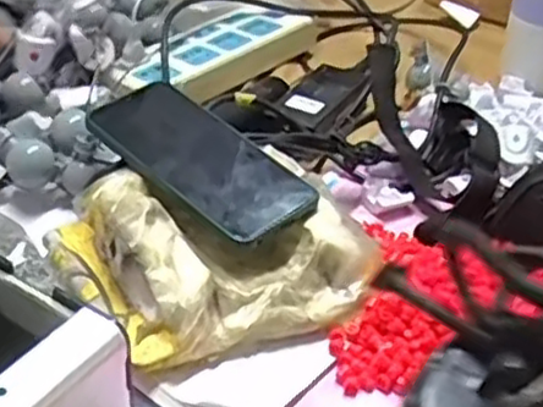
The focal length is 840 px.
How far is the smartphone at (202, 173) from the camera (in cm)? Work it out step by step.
Edge pixels: (111, 101), (282, 229)
Physical span across the view ≈ 14.5 cm
Span in the image = √((282 − 111)² + (229 − 101)²) = 214 px
Depth = focal length × physical span / span in the image = 840 × 14.5 / 214 = 56.9 cm
